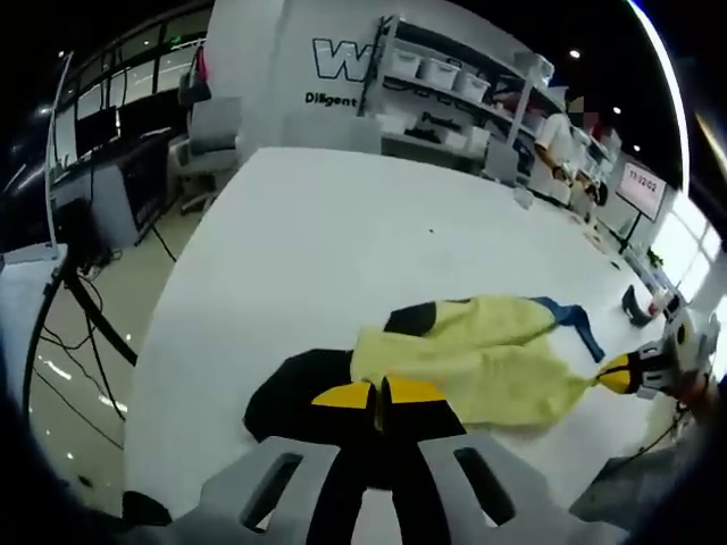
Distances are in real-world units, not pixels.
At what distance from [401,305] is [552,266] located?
524 mm

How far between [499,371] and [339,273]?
0.834 ft

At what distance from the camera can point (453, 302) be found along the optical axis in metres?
0.335

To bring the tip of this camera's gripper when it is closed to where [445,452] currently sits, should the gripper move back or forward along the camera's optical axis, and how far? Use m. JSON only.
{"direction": "back", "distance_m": 0.073}

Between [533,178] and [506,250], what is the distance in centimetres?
128.9

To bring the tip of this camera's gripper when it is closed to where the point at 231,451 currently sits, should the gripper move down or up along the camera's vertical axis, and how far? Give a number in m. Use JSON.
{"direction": "down", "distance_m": 0.115}

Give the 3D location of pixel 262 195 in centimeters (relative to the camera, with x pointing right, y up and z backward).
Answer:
(-24.3, 17.6, -49.7)

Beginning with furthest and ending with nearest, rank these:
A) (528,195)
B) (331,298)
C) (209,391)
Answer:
(528,195)
(331,298)
(209,391)

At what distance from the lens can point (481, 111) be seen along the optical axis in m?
2.263

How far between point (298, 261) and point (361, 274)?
0.324 feet

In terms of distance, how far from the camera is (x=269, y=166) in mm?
648

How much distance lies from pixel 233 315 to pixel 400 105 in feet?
8.955

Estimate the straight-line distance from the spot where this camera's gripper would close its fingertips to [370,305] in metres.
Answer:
0.196

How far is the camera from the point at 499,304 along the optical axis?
1.112 ft

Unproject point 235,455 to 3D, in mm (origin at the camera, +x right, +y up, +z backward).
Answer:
(-122, -169, -147)

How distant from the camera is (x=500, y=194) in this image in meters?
0.941

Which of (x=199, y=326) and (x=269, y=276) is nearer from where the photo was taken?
(x=199, y=326)

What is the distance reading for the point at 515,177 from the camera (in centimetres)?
209.5

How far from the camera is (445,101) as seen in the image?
219.7 cm

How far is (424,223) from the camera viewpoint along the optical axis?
0.529 m

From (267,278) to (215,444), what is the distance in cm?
22.9

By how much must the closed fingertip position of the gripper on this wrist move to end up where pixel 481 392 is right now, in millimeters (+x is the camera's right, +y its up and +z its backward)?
(118, -72, -82)

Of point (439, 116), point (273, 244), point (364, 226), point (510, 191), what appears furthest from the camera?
point (439, 116)

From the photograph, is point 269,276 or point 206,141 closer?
point 269,276

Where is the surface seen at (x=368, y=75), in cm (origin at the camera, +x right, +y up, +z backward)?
(0.0, 200.5, -185.3)

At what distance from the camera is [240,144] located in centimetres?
144.8

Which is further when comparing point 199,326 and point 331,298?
point 331,298
